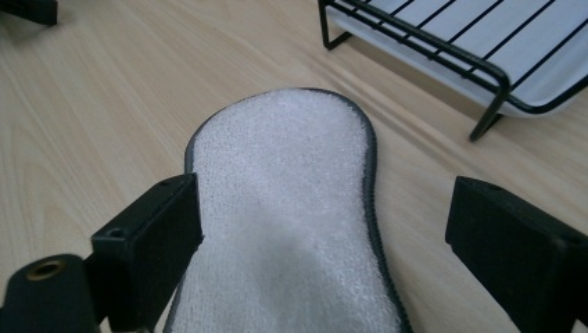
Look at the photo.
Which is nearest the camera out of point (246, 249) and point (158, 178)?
Point (246, 249).

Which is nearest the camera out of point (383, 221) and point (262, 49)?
Point (383, 221).

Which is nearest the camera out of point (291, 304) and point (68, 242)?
Point (291, 304).

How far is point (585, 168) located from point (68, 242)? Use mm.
Approximately 258mm.

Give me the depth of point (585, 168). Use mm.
Approximately 138mm.

